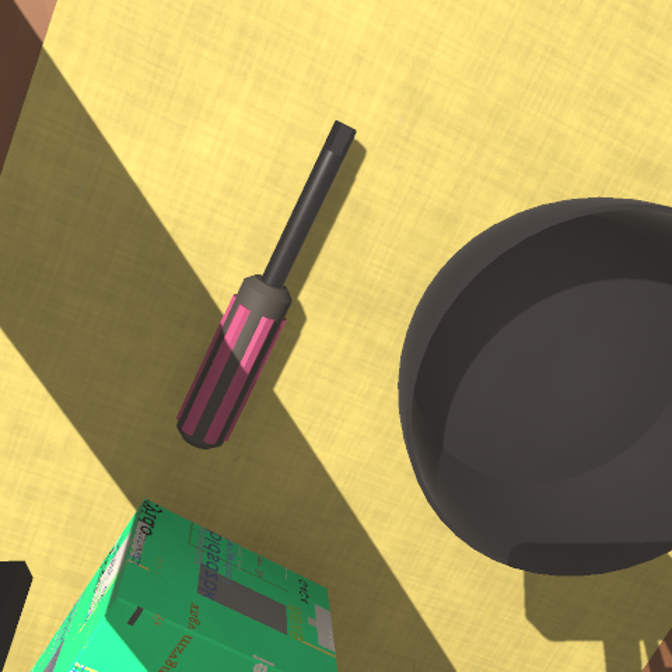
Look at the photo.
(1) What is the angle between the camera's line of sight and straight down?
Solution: 20 degrees.
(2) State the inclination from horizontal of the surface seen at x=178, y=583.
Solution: 90 degrees.
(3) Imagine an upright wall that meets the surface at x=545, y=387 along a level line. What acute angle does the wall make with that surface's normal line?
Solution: 0 degrees.
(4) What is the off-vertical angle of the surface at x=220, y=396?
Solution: 82 degrees.
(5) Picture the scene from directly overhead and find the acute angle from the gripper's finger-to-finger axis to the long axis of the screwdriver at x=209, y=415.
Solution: 63 degrees.
